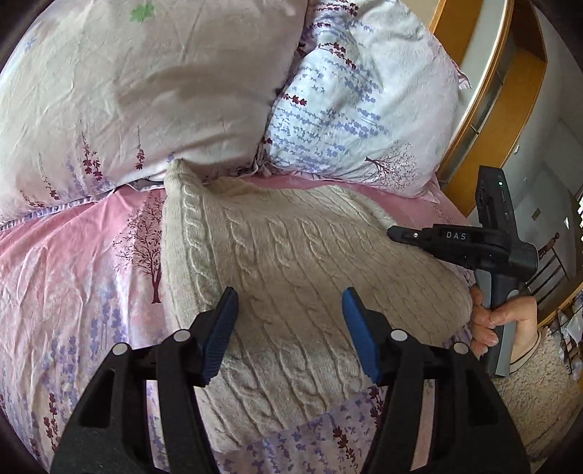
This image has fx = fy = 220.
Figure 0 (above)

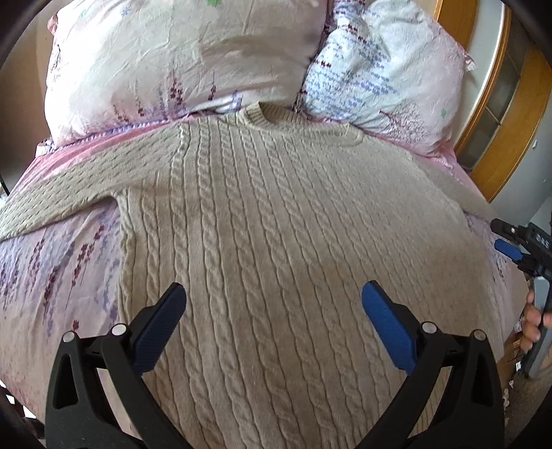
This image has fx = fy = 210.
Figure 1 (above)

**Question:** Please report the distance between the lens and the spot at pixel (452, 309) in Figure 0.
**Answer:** Around 15.5 centimeters

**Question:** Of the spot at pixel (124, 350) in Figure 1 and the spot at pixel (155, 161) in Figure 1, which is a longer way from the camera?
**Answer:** The spot at pixel (155, 161) in Figure 1

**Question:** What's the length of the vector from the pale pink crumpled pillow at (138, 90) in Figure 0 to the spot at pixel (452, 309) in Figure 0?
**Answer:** Around 33.5 centimeters

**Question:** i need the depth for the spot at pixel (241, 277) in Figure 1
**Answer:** Around 15.0 centimeters

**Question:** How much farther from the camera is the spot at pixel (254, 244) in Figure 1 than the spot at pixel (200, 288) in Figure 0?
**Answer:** 5.6 centimeters

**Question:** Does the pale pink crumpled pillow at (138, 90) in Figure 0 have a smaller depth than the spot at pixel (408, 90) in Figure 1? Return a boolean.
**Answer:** True

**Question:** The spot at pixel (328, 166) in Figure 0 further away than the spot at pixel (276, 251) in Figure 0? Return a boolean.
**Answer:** True

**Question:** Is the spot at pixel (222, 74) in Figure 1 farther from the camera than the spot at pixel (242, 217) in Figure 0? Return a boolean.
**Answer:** True

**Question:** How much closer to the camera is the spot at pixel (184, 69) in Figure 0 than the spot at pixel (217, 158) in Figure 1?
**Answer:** 9.2 centimeters

